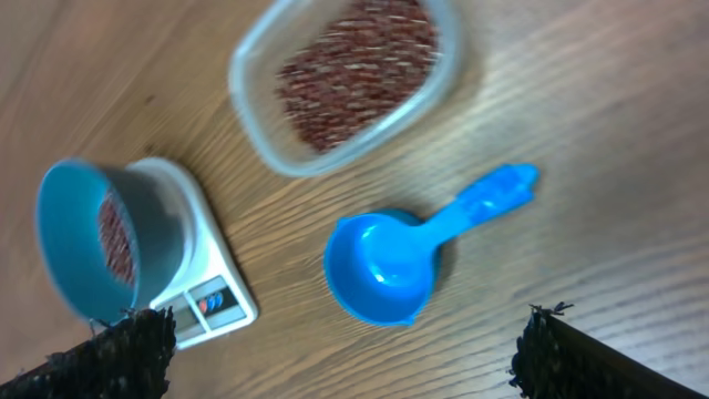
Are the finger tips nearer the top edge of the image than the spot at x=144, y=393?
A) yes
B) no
A)
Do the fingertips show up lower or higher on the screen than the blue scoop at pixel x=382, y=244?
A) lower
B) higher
A)
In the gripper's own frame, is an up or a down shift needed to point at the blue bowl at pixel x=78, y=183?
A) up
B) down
B)
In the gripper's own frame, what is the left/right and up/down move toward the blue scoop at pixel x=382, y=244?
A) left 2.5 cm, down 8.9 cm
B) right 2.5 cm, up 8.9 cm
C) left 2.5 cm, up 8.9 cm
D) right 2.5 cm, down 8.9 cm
D)
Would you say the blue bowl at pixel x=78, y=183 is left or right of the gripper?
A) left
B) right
A)
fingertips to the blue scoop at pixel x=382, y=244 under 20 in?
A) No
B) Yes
B)
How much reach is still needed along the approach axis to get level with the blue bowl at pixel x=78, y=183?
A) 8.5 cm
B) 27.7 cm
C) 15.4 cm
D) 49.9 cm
B)
